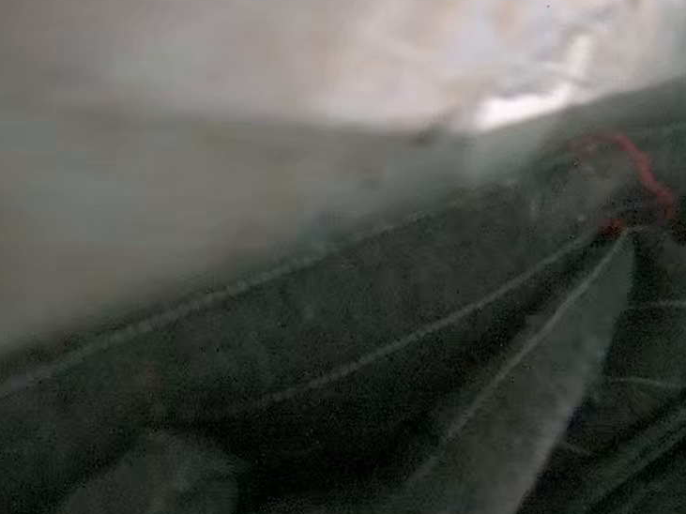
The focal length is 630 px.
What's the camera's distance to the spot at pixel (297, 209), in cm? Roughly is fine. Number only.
6
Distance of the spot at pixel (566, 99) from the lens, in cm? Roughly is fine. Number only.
8
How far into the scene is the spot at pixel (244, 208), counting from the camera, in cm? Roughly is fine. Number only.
6
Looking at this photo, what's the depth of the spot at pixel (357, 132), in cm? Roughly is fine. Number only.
6
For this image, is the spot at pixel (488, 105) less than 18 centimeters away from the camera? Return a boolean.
true
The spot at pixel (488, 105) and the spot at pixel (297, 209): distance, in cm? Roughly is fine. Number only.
3
